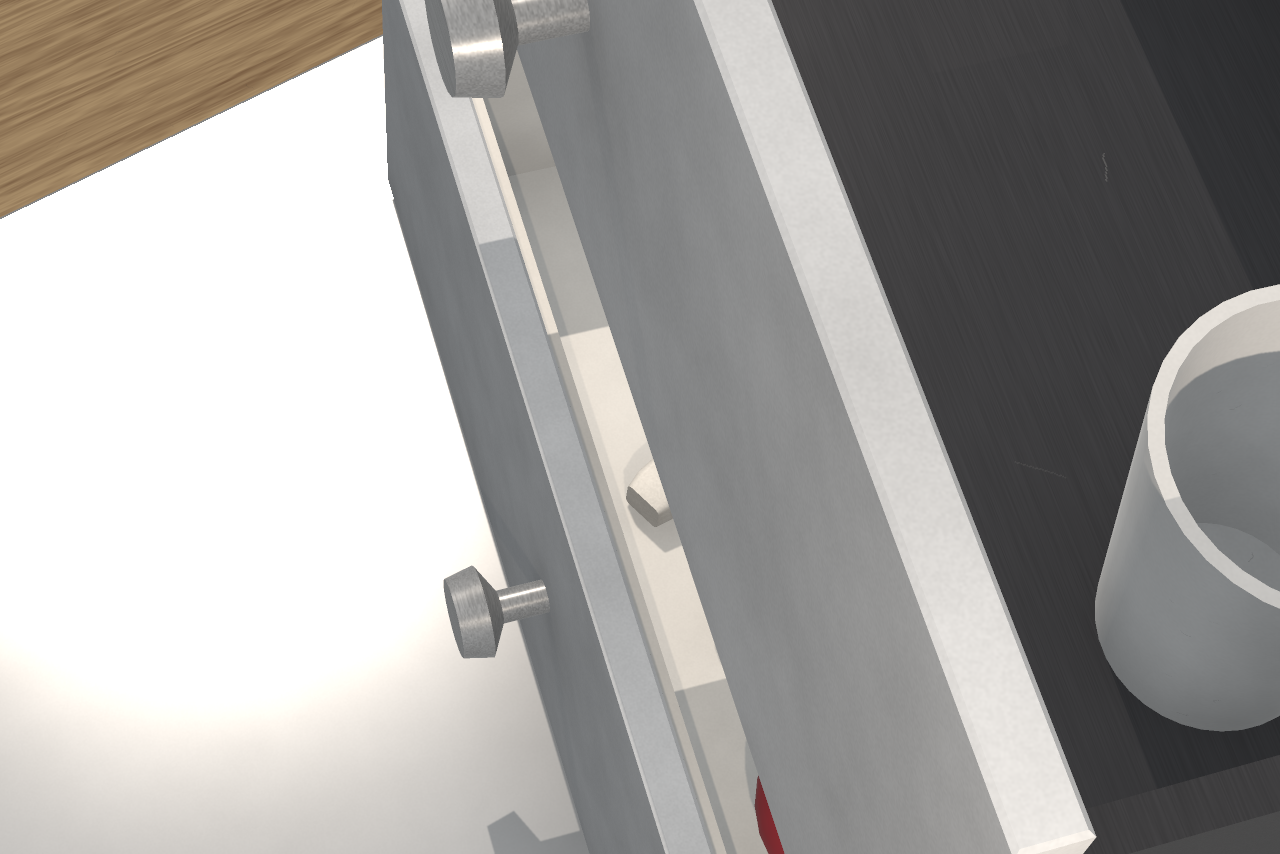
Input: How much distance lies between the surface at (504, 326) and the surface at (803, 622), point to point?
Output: roughly 296 millimetres
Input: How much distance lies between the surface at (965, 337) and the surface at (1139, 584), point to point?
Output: roughly 88 millimetres
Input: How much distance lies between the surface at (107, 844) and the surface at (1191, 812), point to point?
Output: roughly 482 millimetres
